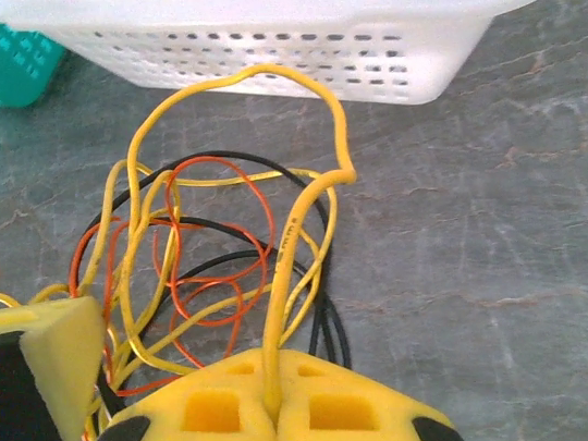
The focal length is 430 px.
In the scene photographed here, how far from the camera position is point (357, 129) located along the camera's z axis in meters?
0.23

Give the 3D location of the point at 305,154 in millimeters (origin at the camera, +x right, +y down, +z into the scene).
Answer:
(6, -36, 230)

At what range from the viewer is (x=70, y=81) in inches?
11.71

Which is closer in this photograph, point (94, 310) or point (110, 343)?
point (94, 310)

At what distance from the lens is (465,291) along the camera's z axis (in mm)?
187

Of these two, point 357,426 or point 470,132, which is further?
point 470,132

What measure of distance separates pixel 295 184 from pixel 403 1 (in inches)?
4.69

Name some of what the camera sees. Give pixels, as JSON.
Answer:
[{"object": "yellow cable", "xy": [283, 257]}]

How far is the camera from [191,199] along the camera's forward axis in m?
0.24

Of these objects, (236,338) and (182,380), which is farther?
(236,338)

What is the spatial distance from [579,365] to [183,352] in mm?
169

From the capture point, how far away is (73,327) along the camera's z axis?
0.12 meters

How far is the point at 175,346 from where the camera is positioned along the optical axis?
210 mm

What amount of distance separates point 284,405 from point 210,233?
16.7 centimetres

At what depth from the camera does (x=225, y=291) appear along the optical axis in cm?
21.4

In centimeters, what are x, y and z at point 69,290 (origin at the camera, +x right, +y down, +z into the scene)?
(-11.6, 3.6, 21.5)

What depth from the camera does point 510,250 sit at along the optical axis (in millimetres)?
188

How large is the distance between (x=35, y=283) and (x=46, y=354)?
17.1cm
